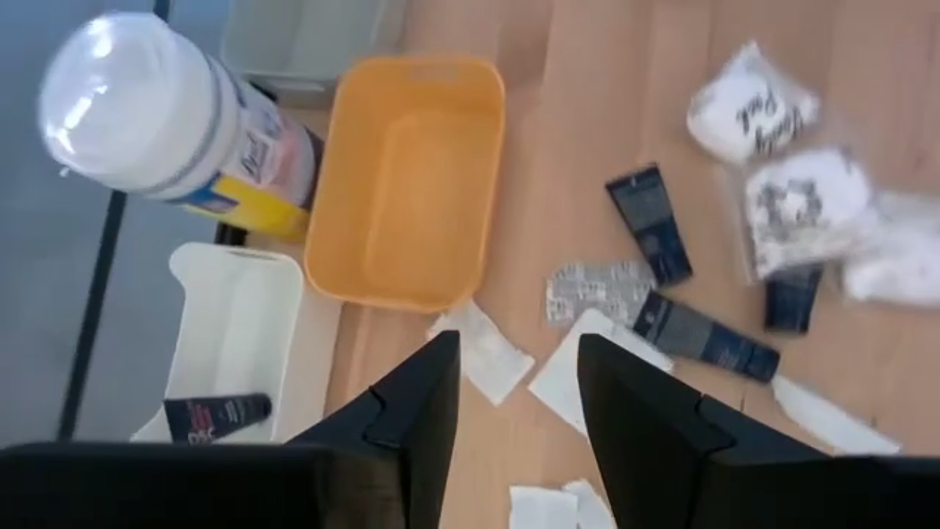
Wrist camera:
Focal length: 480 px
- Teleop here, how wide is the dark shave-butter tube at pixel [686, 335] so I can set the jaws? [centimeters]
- Approximately 3.2 centimeters.
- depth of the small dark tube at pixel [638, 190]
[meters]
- Approximately 0.400 meters.
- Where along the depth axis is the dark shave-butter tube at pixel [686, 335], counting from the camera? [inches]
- Approximately 14.5 inches.
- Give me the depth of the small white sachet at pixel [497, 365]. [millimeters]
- Approximately 411 millimeters.
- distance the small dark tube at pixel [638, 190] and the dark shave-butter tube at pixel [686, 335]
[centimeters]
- Approximately 12.5 centimeters.
